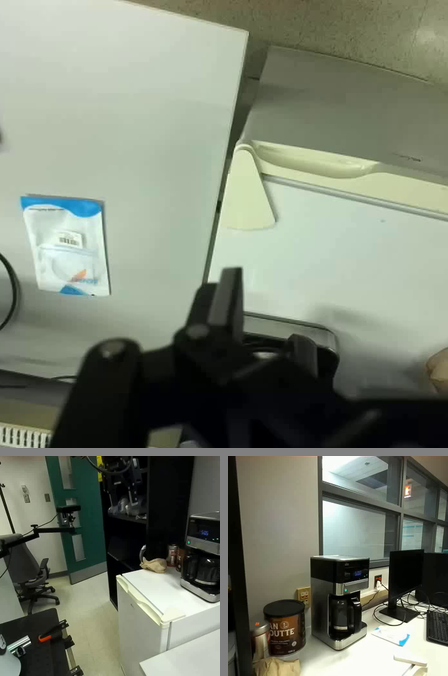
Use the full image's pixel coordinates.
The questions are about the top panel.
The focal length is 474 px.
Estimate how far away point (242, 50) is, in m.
0.60
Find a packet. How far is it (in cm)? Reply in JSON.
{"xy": [66, 246], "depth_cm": 75.6}
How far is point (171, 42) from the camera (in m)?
0.59
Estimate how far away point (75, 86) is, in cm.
62.5
